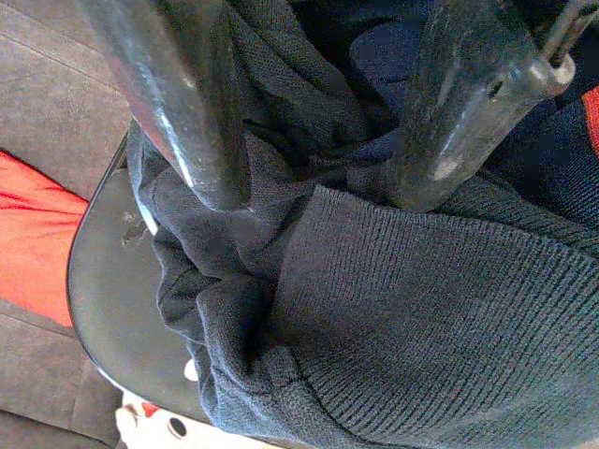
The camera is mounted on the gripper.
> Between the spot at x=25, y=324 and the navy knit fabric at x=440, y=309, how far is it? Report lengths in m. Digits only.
0.825
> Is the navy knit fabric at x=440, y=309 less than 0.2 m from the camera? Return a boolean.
True
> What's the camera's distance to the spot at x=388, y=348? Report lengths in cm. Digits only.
10.0
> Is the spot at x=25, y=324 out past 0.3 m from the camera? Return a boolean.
True
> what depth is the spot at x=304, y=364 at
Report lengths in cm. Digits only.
10.2
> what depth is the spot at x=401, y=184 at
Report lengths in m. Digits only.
0.091
